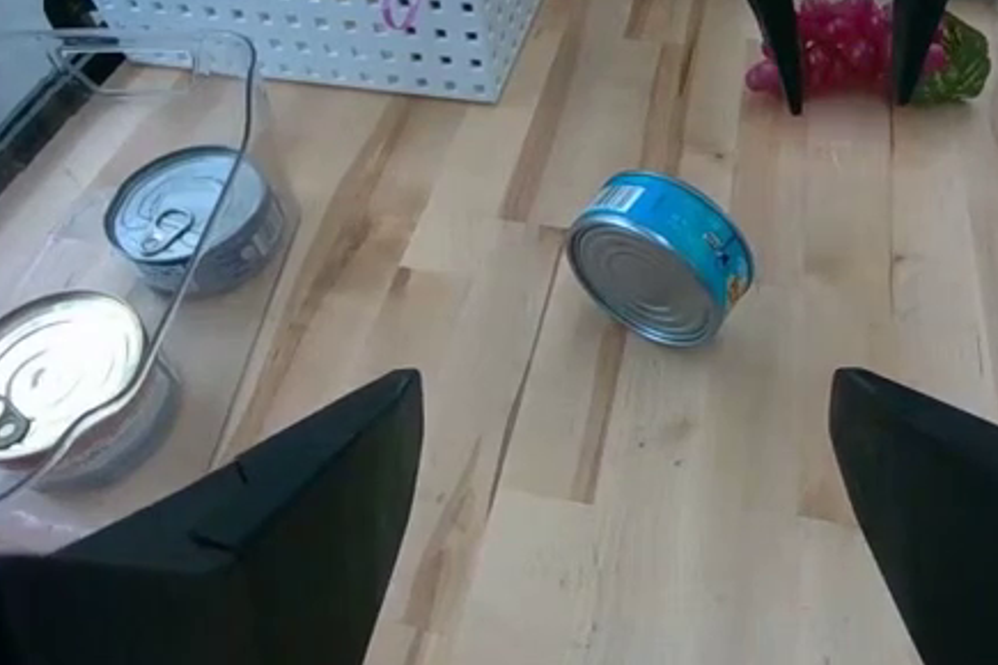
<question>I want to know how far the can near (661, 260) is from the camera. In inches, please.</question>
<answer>12.6 in</answer>
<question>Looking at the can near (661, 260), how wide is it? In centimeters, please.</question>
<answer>7.6 cm</answer>
